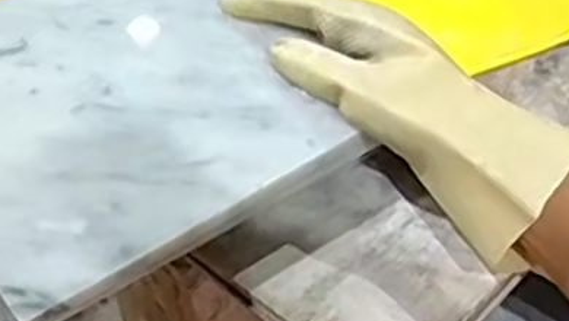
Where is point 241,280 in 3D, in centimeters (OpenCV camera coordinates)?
(-2.0, 5.6, 42.3)

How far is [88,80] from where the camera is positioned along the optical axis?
0.451 meters

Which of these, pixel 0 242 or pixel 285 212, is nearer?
pixel 0 242

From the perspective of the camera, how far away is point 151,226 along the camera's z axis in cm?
39.2

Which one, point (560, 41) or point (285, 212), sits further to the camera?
point (560, 41)

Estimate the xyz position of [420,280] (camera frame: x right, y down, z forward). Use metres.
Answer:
(0.062, 0.055, 0.425)

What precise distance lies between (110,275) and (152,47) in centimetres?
13.8

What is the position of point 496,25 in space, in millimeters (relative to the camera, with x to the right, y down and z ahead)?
(123, -78, 542)

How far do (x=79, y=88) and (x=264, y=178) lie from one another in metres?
0.109

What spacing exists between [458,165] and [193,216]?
0.116m

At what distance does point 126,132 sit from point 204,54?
64mm

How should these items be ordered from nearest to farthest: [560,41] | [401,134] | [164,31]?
[401,134] → [164,31] → [560,41]

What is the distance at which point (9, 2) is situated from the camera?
49.3 cm

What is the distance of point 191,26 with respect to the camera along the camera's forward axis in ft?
1.569

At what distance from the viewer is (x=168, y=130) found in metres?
0.428

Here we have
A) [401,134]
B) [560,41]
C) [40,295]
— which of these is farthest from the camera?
[560,41]

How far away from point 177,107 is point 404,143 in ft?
0.359

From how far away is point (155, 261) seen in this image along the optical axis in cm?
38.7

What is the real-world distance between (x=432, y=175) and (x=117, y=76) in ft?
0.529

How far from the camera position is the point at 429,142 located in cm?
40.2

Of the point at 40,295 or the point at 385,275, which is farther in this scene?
the point at 385,275

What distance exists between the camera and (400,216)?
1.470ft

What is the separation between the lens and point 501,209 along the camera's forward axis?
0.387 meters
